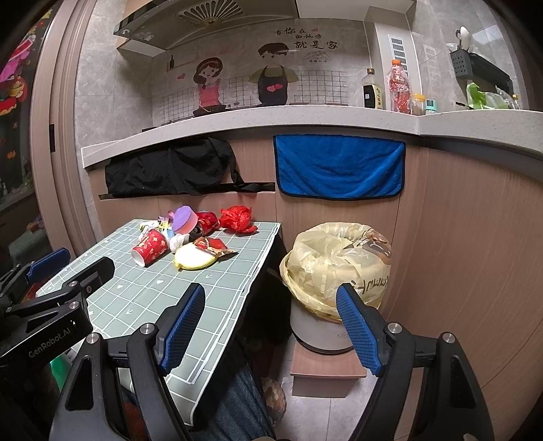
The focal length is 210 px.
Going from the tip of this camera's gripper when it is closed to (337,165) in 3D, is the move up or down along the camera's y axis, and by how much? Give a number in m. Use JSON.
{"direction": "up", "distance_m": 0.203}

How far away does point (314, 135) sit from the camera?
19.21 inches

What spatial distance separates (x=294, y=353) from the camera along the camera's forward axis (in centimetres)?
50.4

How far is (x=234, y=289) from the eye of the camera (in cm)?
35.8

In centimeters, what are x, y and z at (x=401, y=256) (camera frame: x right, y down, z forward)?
(41.6, 8.6, 56.0)

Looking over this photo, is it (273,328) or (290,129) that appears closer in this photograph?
(290,129)

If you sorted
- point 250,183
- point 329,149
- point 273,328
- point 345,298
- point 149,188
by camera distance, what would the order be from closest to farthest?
point 345,298 < point 329,149 < point 250,183 < point 149,188 < point 273,328

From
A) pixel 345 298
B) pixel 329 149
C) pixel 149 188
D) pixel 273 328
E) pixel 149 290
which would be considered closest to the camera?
pixel 345 298

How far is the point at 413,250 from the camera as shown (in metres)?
0.497

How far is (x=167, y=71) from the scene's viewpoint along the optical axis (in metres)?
0.948

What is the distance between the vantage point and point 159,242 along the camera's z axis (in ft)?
1.483

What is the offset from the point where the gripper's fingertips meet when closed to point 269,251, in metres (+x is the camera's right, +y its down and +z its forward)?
(-0.002, 0.015, 0.357)

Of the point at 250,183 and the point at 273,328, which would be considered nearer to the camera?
the point at 250,183

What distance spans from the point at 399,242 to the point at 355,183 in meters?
0.238

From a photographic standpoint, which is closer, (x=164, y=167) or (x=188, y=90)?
(x=164, y=167)

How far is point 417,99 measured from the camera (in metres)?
0.527

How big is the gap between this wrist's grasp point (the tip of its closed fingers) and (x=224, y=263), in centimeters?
32.5

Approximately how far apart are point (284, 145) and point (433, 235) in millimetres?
443

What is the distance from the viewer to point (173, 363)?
6.7 centimetres

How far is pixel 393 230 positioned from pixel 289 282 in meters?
0.356

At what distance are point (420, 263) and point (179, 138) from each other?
2.558 ft

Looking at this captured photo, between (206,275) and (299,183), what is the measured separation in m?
0.332

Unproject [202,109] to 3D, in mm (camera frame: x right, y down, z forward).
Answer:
(-399, -710, 1039)

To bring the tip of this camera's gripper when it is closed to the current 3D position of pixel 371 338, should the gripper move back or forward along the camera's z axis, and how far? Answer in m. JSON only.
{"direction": "back", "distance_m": 0.058}

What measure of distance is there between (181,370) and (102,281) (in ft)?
0.564

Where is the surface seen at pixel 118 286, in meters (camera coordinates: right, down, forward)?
(-0.328, 0.125, 0.354)

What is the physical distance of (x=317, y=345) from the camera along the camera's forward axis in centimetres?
47.4
